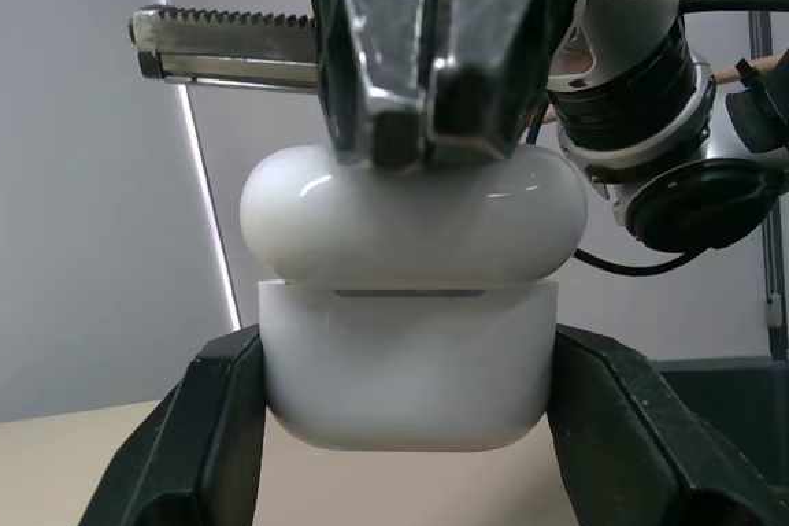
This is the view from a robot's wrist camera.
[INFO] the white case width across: 0.05 metres
